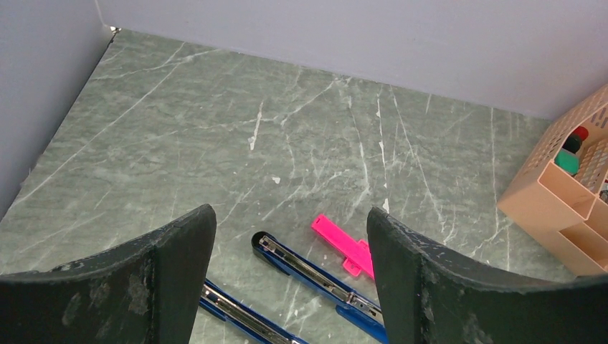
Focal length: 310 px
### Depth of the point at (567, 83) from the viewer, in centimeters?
62

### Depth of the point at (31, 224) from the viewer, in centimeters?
37

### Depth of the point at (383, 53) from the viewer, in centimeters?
60

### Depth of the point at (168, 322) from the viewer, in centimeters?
10

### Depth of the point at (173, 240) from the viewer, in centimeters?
10

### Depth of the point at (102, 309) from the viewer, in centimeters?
7

